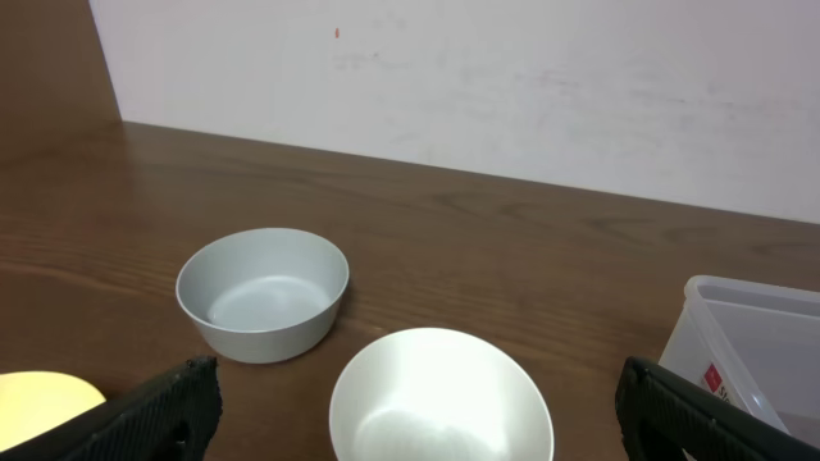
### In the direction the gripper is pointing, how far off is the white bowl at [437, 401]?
12.7 centimeters.

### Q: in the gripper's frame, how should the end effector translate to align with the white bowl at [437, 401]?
Right 1.7 centimeters, down 14.9 centimeters.

